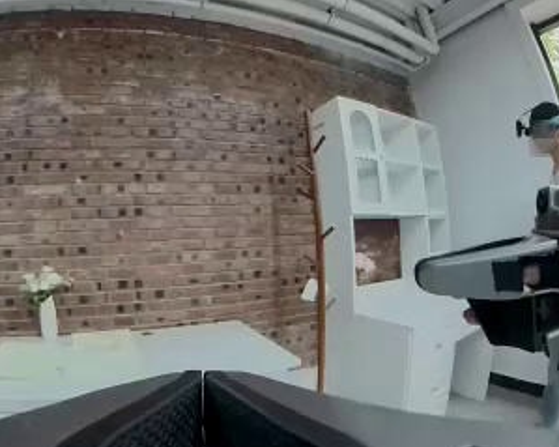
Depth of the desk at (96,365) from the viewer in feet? 2.4 ft.
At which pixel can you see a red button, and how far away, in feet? Not in the image.
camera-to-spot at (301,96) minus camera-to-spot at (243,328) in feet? 1.8 ft.
